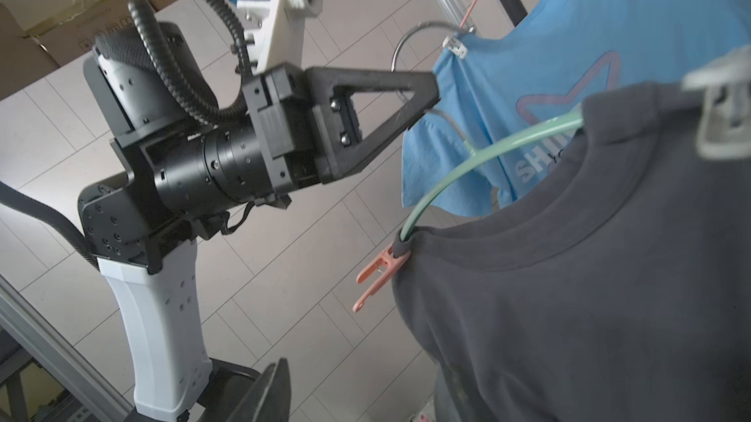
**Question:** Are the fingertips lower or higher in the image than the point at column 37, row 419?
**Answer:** higher

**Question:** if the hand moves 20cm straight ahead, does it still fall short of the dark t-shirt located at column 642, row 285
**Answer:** nope

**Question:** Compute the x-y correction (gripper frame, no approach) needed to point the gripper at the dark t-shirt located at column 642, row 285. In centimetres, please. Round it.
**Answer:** right 14cm and down 2cm

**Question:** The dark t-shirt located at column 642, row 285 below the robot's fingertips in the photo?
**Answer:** nope

